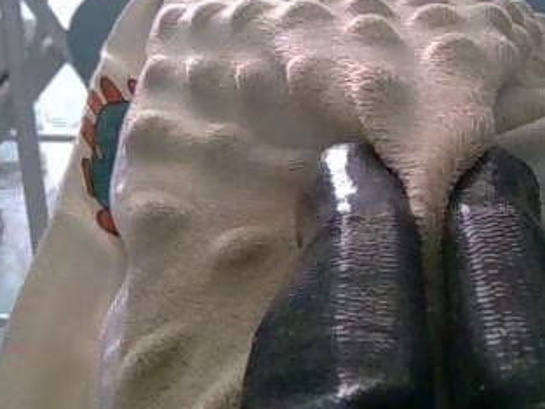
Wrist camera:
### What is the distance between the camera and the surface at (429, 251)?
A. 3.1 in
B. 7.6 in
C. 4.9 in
A.

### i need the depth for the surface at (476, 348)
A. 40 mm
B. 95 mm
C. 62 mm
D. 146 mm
C.

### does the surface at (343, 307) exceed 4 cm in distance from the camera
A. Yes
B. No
A.

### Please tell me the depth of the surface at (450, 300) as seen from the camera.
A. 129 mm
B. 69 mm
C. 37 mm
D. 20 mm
B.

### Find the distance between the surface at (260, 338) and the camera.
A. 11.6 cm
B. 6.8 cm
B.

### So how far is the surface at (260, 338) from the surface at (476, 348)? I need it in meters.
0.020 m

